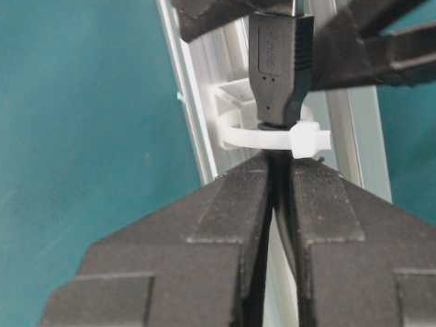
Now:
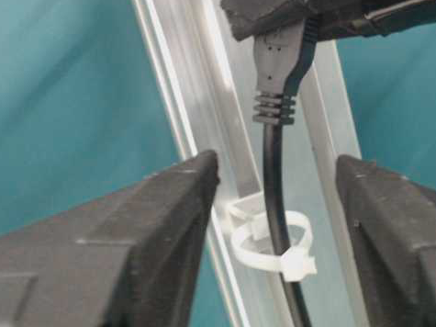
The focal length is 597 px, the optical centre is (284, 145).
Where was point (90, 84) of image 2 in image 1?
out of view
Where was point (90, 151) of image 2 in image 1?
[64, 23]
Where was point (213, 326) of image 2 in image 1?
hidden
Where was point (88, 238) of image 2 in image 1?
on the gripper
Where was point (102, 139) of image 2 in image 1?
[78, 11]
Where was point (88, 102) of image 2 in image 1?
out of view
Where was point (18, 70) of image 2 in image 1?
out of view
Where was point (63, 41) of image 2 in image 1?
out of view
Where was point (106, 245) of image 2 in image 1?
on the gripper
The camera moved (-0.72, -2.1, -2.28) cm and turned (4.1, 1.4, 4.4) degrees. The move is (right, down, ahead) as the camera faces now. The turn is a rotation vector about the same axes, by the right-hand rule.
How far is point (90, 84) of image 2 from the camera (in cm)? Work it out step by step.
Same point in image 1: out of view, so can't triangulate
Estimated depth ~ 20.5 cm
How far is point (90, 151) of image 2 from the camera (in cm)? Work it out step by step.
Same point in image 1: (64, 23)
Lens distortion: small
Corrected for the turn = (64, 23) rotated by (-4.1, -1.4, -4.4) degrees = (43, 84)
Shift in y = 84 - 151 = -67 px
Pixels from centre = 84 - 145 = -61 px
Depth = (focal length * move down - pixels from centre * move ahead) / shift = (597 * (-2.1) - (-61) * (-2.28)) / (-67) = (-1253.7 - 139.08) / (-67) = -1392.78 / (-67) = 20.8 cm
